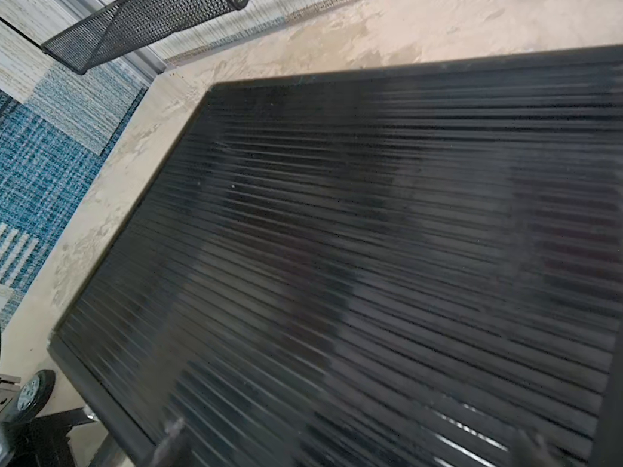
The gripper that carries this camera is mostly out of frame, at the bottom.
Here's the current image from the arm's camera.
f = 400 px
does the ribbed lid @ (407,246) fall within 5.1 in of gripper tips
(yes/no)
=> Yes.
